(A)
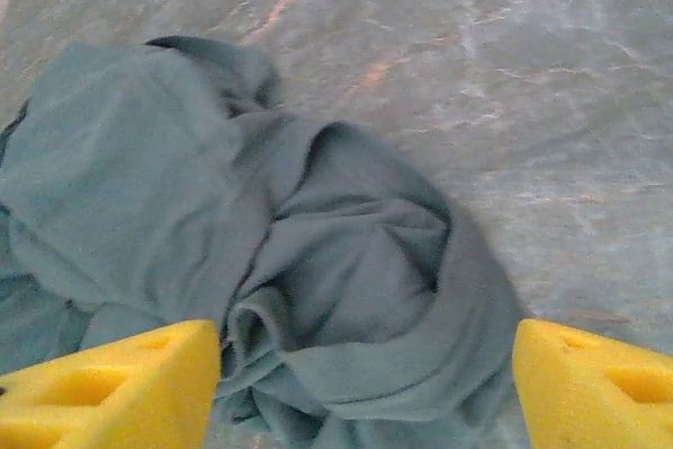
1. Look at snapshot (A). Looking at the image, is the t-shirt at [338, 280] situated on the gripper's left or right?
Left
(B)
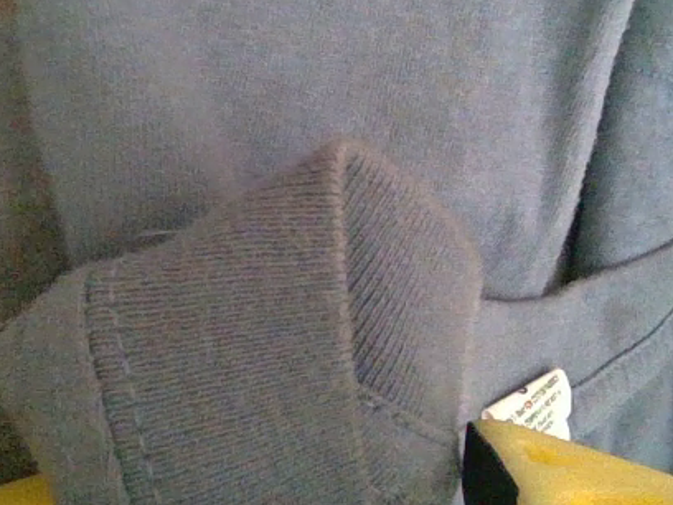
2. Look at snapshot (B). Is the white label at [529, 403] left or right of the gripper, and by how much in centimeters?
Right by 4.0 centimeters
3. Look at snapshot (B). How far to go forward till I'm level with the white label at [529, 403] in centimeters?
2.8 centimeters
